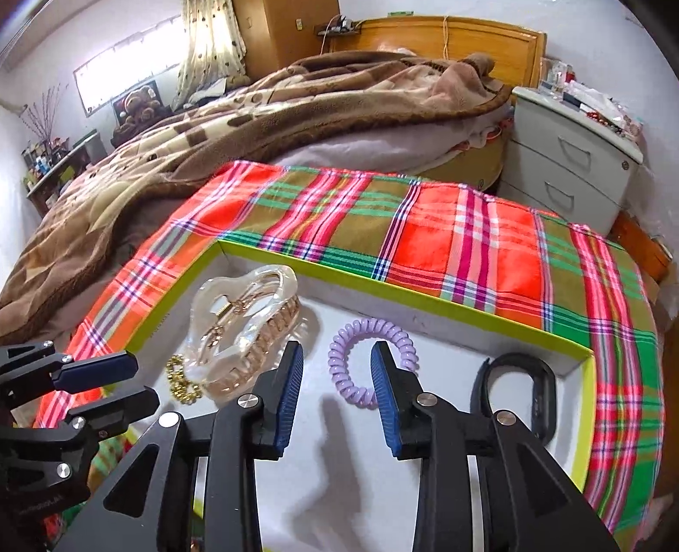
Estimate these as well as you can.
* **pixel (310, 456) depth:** 118 mm
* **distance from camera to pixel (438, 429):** 63 mm
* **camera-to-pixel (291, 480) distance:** 109 mm
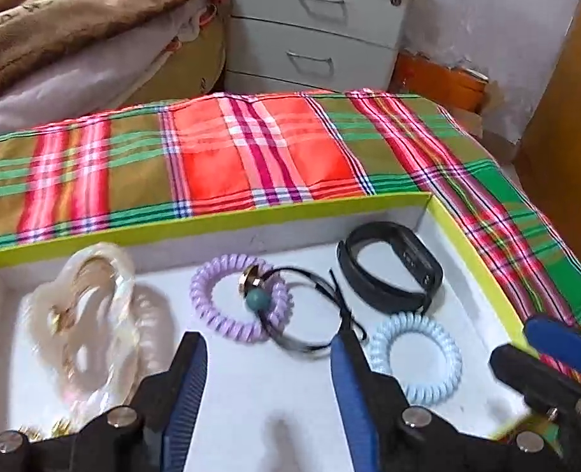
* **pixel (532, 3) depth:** 938 mm
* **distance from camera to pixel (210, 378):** 175 mm
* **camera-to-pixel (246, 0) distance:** 745 mm
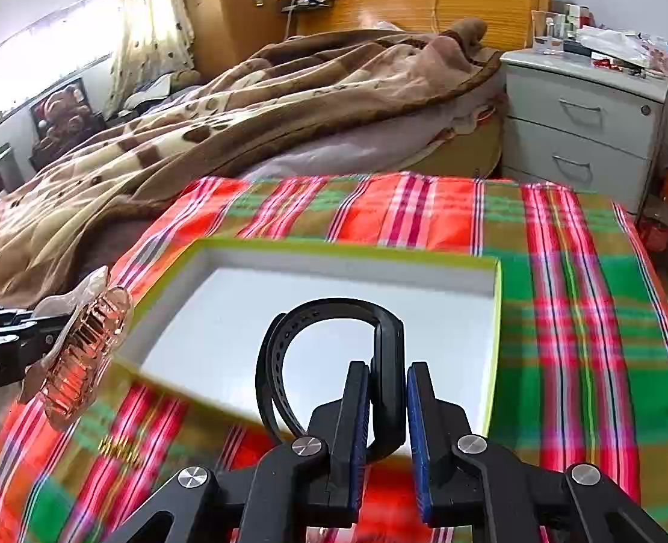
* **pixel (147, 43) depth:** 1954 mm
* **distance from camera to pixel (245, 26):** 1681 mm
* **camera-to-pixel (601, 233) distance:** 289 mm
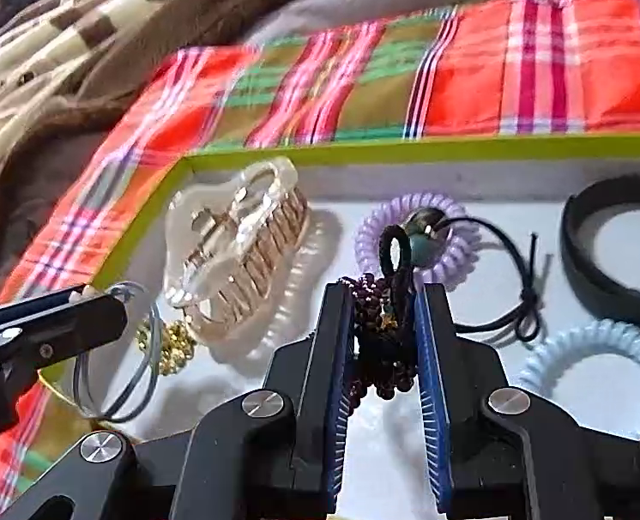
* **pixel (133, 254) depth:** 269 mm
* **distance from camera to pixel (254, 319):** 229 mm
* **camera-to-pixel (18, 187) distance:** 491 mm
